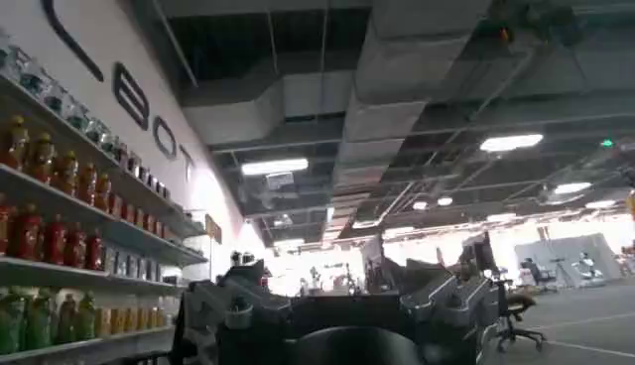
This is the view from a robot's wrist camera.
[request] how far behind pixel (x=425, y=73), depth-wise, is pixel (x=423, y=171)? [centimeters]
[reply] 43.6
[request] Depth reading at pixel (x=214, y=176)? [centimeters]
[reply] 72.2
[request] Based on this photo, what's the distance between pixel (x=407, y=208) and pixel (x=214, y=176)? [centimeters]
[reply] 52.2
